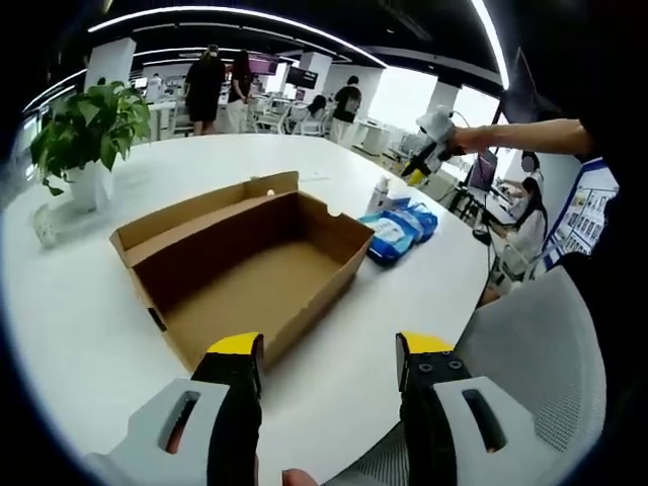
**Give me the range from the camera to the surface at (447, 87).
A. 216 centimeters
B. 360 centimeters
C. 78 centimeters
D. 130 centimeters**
B.

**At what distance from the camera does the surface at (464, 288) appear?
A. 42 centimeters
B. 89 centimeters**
A.

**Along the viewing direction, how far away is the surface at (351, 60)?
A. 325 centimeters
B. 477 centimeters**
B.

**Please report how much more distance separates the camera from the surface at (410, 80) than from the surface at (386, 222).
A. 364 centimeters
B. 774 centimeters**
A.

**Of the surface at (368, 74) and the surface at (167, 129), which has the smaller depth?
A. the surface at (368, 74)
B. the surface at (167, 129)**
B.

